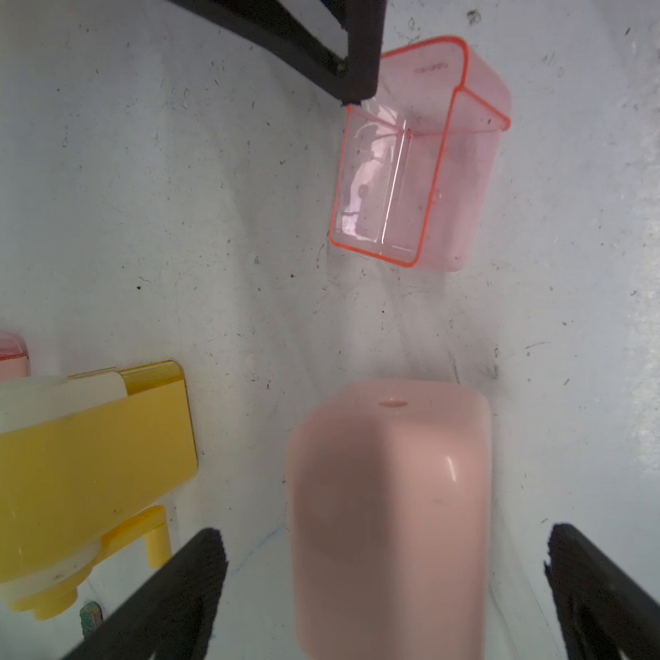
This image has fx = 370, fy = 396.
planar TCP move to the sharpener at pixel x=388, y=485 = right: 0.005 m; up: 0.019 m
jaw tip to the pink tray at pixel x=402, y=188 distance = 0.122 m
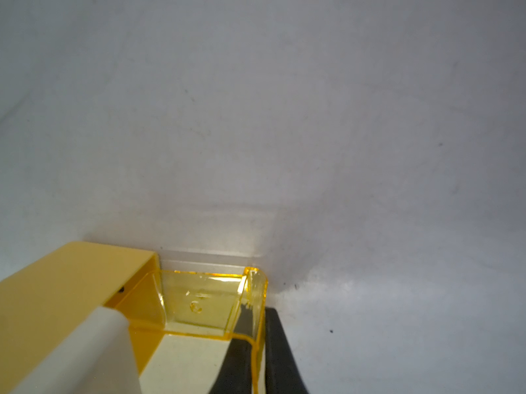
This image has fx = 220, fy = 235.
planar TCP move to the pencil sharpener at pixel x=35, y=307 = left: 0.078 m; up: 0.021 m
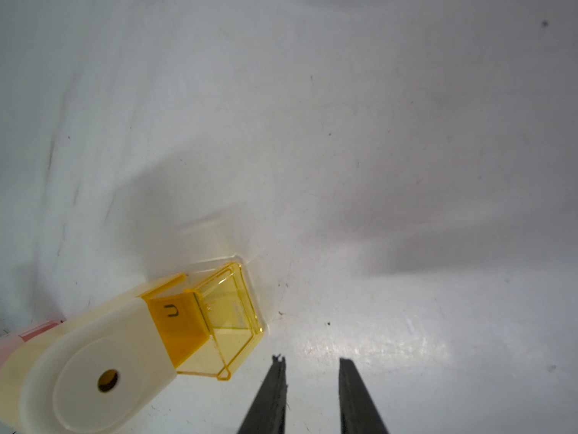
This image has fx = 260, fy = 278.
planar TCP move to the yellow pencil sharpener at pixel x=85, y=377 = left: 0.097 m; down: 0.014 m
